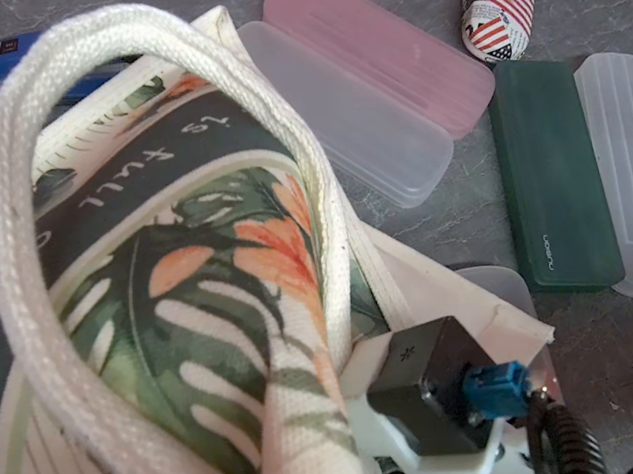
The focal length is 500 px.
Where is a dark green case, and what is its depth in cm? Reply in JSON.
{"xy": [565, 239], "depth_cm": 38.8}
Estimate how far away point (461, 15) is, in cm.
48.8
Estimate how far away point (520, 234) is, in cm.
39.7
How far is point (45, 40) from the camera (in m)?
0.134
